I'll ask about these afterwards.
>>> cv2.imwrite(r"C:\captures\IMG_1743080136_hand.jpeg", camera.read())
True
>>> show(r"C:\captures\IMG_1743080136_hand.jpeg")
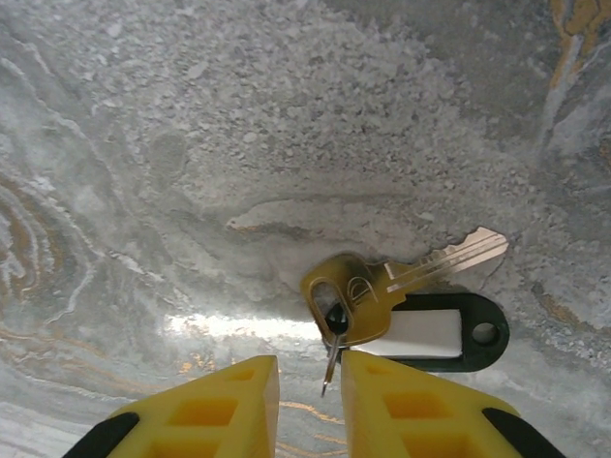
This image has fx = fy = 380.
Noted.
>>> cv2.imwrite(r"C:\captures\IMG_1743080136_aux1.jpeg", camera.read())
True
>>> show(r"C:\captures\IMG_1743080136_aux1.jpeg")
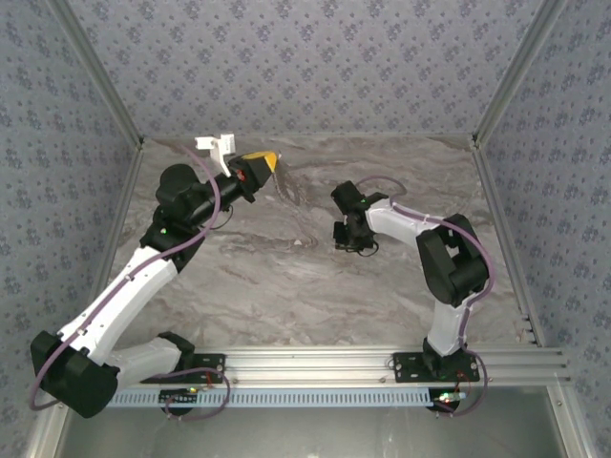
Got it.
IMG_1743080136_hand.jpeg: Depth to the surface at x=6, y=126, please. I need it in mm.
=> 104 millimeters
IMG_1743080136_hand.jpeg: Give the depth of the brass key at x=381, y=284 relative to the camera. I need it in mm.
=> 99 millimeters
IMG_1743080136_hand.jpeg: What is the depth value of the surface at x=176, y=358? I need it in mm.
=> 119 millimeters
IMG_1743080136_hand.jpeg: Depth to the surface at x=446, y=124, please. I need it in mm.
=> 87 millimeters
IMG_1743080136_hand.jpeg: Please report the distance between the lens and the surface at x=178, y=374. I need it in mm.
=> 121 millimeters
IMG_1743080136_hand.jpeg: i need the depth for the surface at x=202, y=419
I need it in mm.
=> 74 millimeters
